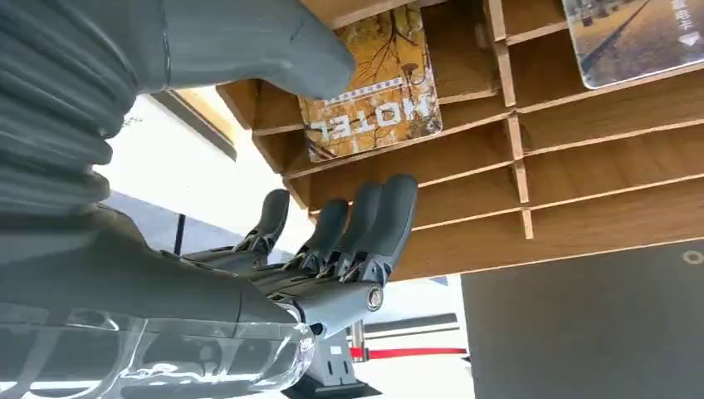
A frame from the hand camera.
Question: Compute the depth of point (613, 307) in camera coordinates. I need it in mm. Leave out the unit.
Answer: 233

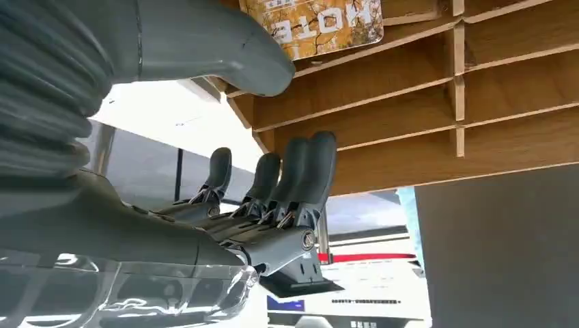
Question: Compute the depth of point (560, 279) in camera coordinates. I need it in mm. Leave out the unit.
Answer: 195

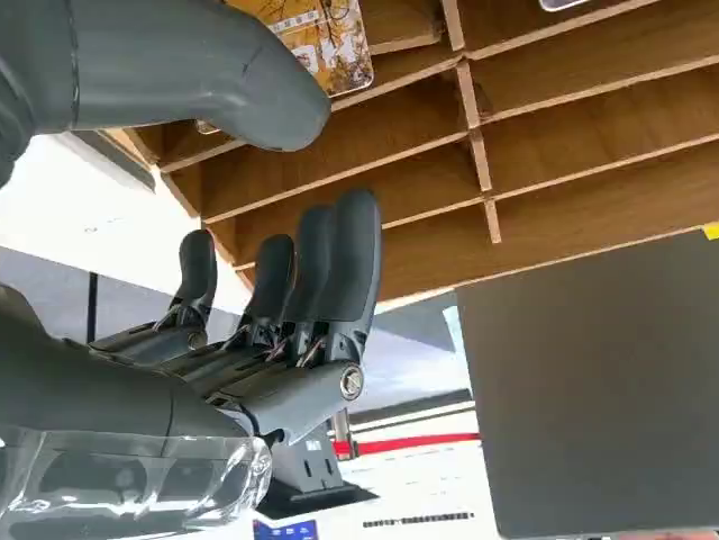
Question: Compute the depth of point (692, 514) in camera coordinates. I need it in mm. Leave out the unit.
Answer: 214

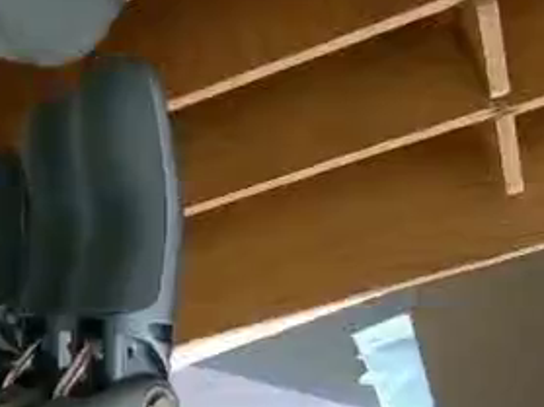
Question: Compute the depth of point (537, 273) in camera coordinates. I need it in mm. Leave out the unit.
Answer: 300

